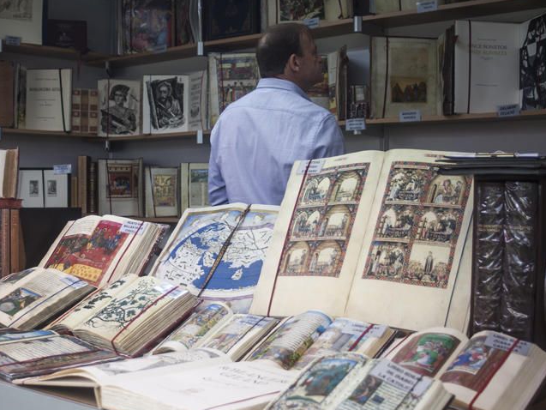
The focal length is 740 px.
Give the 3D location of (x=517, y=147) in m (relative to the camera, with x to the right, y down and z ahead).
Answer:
(1.17, -0.28, 3.57)

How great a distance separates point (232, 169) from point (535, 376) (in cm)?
149

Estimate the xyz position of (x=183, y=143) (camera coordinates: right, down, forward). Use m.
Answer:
(-0.60, -0.41, 4.93)

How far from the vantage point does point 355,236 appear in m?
1.37

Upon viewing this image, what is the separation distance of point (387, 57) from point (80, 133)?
219cm

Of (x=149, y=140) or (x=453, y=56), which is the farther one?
(x=149, y=140)

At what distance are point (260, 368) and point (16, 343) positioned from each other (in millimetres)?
529

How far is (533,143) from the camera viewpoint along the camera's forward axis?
3524mm

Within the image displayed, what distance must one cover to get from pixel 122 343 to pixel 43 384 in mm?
192

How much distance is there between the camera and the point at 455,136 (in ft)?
12.3

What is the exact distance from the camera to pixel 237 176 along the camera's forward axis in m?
2.37

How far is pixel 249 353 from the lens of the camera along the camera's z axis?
1.23 m

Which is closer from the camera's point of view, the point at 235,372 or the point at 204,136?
the point at 235,372

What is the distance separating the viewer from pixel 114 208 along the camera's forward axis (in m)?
4.85

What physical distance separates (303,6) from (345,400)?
3.38m

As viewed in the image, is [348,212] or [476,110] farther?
[476,110]

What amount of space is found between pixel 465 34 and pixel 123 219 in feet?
6.96

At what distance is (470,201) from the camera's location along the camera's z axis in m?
1.29

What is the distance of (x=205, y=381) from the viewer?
1.05 meters

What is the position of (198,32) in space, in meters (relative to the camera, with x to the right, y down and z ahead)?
(-0.46, -1.06, 4.52)

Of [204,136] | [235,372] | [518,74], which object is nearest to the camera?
[235,372]

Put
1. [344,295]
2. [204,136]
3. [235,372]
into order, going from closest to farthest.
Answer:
[235,372]
[344,295]
[204,136]

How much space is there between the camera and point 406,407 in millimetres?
861
